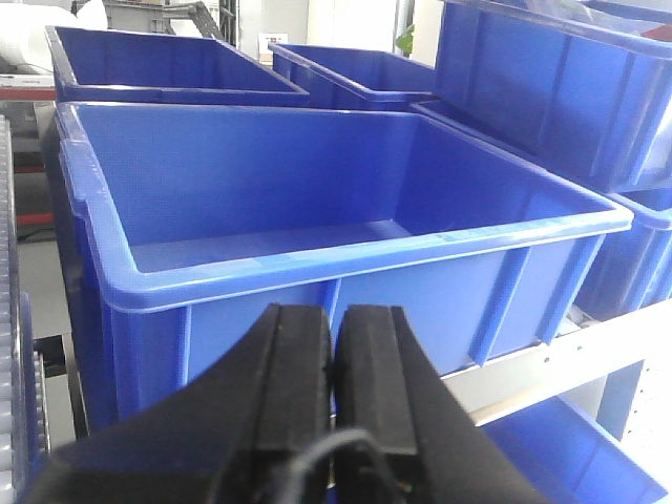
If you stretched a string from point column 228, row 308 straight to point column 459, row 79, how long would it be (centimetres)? 65.8 cm
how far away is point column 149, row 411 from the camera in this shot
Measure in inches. 2.9 in
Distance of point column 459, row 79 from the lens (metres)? 0.827 m
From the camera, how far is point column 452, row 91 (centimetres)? 84.8 cm
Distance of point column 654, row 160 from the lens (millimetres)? 594 mm
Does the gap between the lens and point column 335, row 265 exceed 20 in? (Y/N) N
